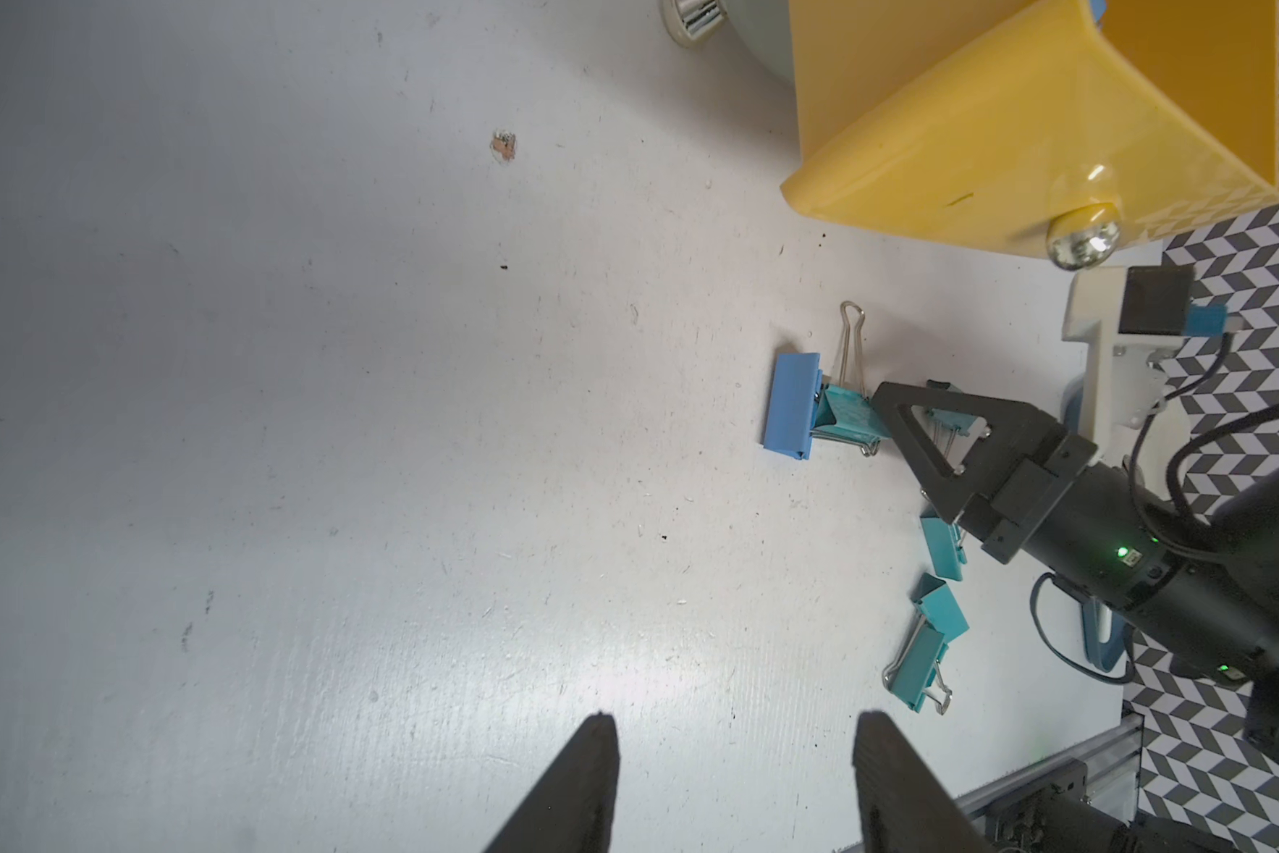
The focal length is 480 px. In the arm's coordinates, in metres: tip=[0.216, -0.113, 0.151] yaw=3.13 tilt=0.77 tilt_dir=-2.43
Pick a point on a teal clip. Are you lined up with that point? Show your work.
Teal clip: at (847, 423)
Where the gripper would land if lowered vertically: (525, 582)
Error right in the picture ≈ 0.174 m
Error up in the picture ≈ 0.068 m
Picture right, in the arm's axes = (cos(yaw), sin(yaw)) = (cos(3.13), sin(3.13)) = (-1.000, 0.012)
Picture up, in the arm's axes = (-sin(yaw), cos(yaw)) = (-0.012, -1.000)
Move = error right × picture right + error up × picture up = 0.174 × (-1.000, 0.012) + 0.068 × (-0.012, -1.000) = (-0.175, -0.066) m
Target = tip + move = (0.216, -0.113) + (-0.175, -0.066) = (0.041, -0.179) m
Distance to move = √((-0.175)² + (-0.066)²) = 0.187 m
Lined up (within 0.02 m)? 0.187 ≥ 0.02, so no
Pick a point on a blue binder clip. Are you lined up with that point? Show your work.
Blue binder clip: at (915, 682)
Where the gripper would land if lowered vertically: (525, 582)
Error right in the picture ≈ 0.262 m
Error up in the picture ≈ -0.099 m
Picture right, in the arm's axes = (cos(yaw), sin(yaw)) = (cos(3.13), sin(3.13)) = (-1.000, 0.012)
Picture up, in the arm's axes = (-sin(yaw), cos(yaw)) = (-0.012, -1.000)
Move = error right × picture right + error up × picture up = 0.262 × (-1.000, 0.012) + (-0.099) × (-0.012, -1.000) = (-0.261, 0.102) m
Target = tip + move = (0.216, -0.113) + (-0.261, 0.102) = (-0.045, -0.011) m
Distance to move = √((-0.261)² + 0.102²) = 0.280 m
Lined up (within 0.02 m)? 0.280 ≥ 0.02, so no
